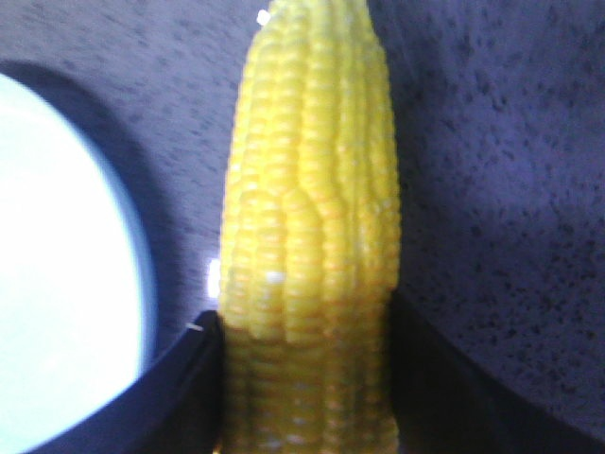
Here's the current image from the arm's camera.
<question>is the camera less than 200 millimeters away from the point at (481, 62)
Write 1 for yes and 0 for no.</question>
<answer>1</answer>
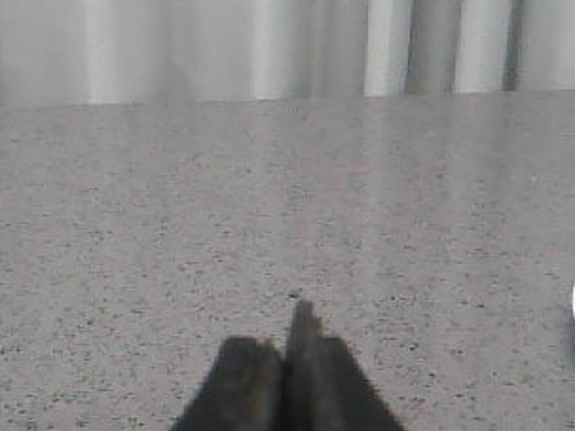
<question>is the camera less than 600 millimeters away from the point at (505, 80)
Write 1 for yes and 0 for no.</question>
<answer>0</answer>
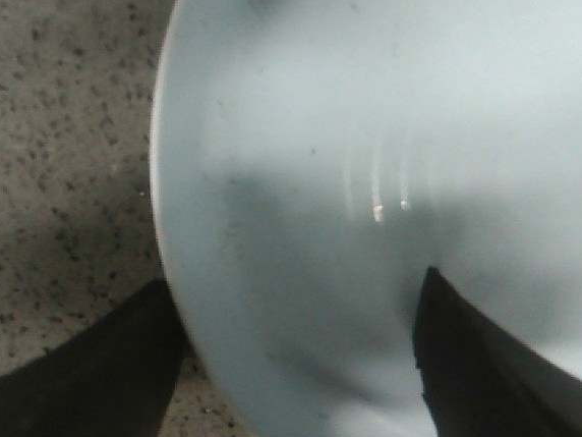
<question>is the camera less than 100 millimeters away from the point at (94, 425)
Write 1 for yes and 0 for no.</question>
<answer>1</answer>
